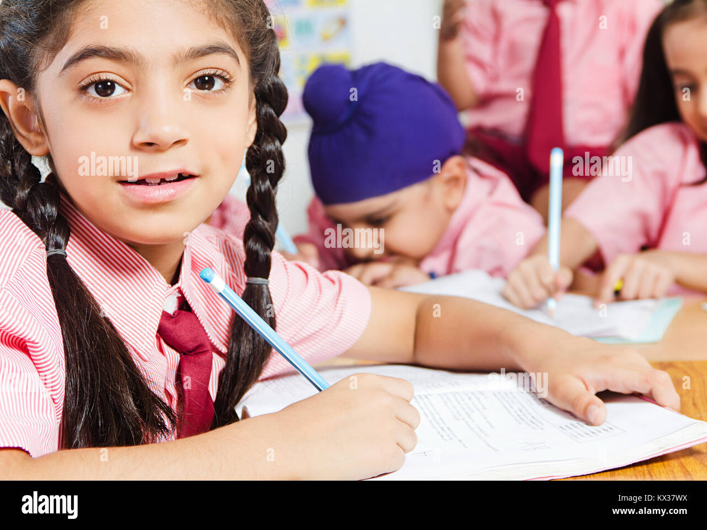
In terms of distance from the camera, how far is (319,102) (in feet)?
3.74

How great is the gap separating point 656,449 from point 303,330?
362 mm

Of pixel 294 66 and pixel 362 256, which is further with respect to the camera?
pixel 294 66

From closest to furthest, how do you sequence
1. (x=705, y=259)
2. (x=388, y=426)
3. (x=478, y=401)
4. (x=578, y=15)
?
(x=388, y=426) < (x=478, y=401) < (x=705, y=259) < (x=578, y=15)

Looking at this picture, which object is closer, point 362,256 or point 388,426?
point 388,426

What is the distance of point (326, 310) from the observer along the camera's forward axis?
0.75 meters

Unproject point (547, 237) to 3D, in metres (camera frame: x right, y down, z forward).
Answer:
(0.33, -0.05, 1.20)

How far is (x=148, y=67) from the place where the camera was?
51 cm

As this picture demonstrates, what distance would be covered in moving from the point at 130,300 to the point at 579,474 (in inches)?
15.1

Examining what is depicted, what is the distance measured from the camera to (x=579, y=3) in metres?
1.38

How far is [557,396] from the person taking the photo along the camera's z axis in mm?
580

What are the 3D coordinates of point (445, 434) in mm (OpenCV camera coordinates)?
(70, 128, 530)

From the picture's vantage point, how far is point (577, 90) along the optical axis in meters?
1.38

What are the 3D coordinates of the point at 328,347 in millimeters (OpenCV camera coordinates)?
(-27, 88, 744)

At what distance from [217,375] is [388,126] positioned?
625 millimetres

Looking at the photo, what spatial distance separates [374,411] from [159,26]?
33 centimetres

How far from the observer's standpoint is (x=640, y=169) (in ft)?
4.19

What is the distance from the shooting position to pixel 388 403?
1.69ft

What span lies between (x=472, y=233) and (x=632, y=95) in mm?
426

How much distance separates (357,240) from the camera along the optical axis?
1.24m

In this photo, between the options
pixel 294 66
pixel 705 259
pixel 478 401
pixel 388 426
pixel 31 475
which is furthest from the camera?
pixel 294 66

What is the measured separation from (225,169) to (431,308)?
30cm
